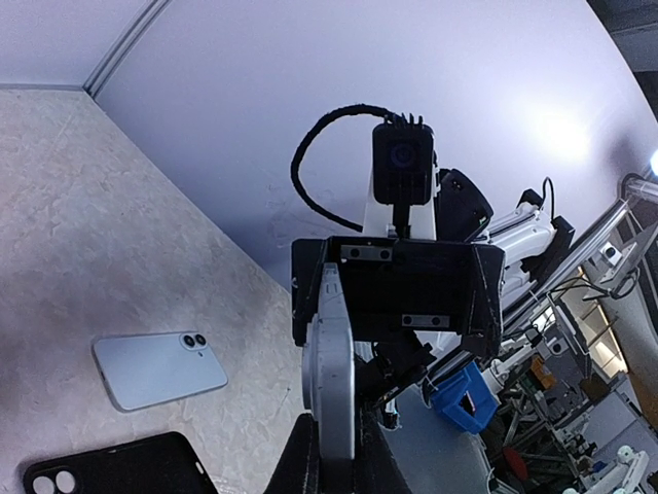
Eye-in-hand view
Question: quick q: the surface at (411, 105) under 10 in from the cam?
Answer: No.

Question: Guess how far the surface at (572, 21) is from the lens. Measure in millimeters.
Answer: The surface at (572, 21) sits about 548 mm away.

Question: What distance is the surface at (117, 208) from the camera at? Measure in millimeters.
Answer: It's roughly 428 mm from the lens.

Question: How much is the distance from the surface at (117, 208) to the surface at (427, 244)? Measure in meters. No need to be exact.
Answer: Looks like 0.40 m.

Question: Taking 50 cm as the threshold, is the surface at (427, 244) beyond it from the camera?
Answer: No.

